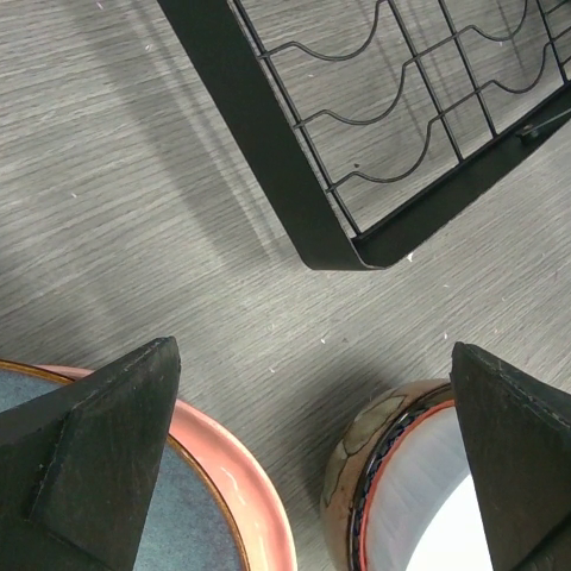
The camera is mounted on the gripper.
left or right the dish rack at (369, 179): right
end effector to the dish rack at (369, 179) axial (meters): 0.138
